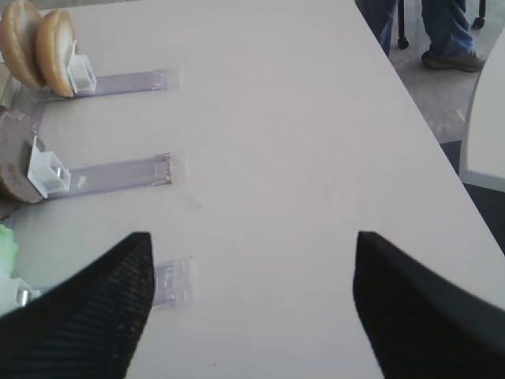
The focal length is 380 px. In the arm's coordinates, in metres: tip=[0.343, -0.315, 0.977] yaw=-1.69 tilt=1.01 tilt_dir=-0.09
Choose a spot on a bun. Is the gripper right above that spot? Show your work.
Bun: pixel (57, 31)
Where the gripper would land: (263, 374)
Error right in the image ≈ -0.214 m
Error up in the image ≈ 0.319 m
Image right, in the arm's axes = (cos(yaw), sin(yaw)) = (cos(-1.69), sin(-1.69)) = (-0.119, -0.993)
Image up, in the arm's axes = (-sin(yaw), cos(yaw)) = (0.993, -0.119)
Move = error right · image right + error up · image up = -0.214 · (-0.119, -0.993) + 0.319 · (0.993, -0.119) = (0.342, 0.175) m
Target = tip + move = (0.343, -0.315) + (0.342, 0.175) = (0.685, -0.140) m
Length of the move = √(0.342² + 0.175²) = 0.384 m
Lined up (within 0.02 m)? 0.384 ≥ 0.02, so no
